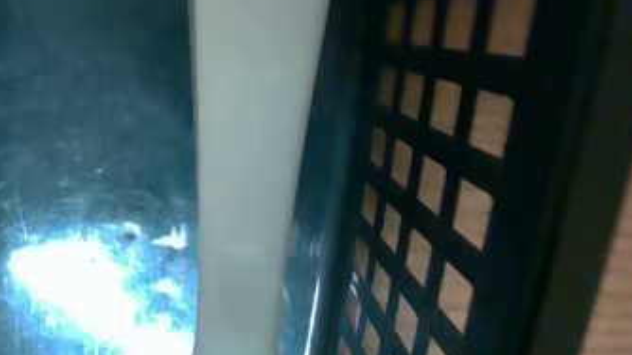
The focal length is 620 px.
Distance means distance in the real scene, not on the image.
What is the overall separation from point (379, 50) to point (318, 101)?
19mm

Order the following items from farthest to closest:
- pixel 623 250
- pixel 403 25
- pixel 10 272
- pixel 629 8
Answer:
pixel 623 250 > pixel 10 272 > pixel 403 25 > pixel 629 8

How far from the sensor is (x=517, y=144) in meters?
0.09

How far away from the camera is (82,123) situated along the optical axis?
0.14 meters

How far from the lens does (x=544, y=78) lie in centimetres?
8.4

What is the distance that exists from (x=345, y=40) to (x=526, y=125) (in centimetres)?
6.6

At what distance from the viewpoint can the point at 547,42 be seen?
8.5 centimetres

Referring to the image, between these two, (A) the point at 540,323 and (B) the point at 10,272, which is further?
(B) the point at 10,272

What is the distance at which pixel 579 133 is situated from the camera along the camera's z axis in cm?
7.8

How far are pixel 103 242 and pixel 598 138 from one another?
0.12 metres

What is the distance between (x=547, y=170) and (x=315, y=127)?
74 mm

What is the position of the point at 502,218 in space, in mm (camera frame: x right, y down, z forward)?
(26, 6, 91)

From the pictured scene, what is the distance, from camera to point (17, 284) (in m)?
0.15

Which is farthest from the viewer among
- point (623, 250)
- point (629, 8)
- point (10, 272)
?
point (623, 250)

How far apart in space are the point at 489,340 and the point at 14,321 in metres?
0.12

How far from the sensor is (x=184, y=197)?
15.0 centimetres

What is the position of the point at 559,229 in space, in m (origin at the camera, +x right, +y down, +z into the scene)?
(0.029, 0.007, 0.080)

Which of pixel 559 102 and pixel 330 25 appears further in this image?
pixel 330 25

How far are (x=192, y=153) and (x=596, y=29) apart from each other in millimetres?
95

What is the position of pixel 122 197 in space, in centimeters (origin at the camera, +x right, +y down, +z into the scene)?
(-4.8, 0.5, 14.8)

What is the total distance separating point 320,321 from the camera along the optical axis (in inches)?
6.20

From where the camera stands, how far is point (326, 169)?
0.15 metres

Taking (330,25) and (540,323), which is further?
(330,25)
